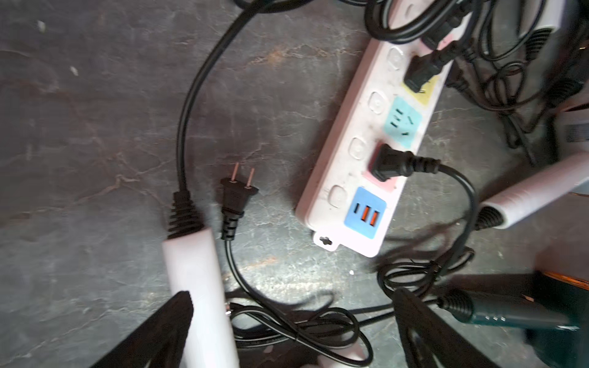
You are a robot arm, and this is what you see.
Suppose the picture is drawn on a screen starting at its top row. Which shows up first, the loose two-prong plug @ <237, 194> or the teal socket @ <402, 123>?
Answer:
the teal socket
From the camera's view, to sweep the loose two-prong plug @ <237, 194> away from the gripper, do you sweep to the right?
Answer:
no
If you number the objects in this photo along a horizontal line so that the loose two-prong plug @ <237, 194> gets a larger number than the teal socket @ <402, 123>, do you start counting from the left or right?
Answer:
right
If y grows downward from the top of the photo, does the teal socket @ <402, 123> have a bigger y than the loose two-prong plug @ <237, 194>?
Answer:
no
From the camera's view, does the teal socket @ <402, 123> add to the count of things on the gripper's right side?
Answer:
yes
